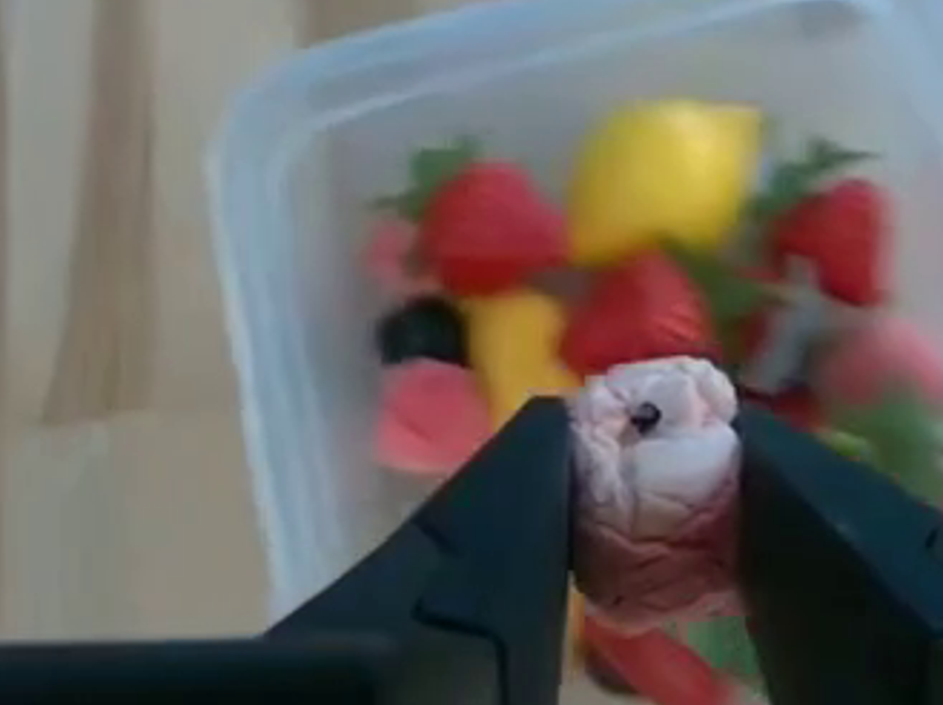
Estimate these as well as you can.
Ignore everything else; how wide is the yellow round fruit at 666,170?
[A] 7.5 cm
[B] 4.6 cm
Answer: B
How much distance separates the camera from the small pink fruit at 654,474?
[A] 5.5 cm
[B] 1.9 cm
[C] 3.3 cm
[D] 9.4 cm
Answer: D
distance the yellow round fruit at 666,170 and the tupperware at 282,213
[A] 15.7 cm
[B] 8.9 cm
[C] 5.1 cm
Answer: B
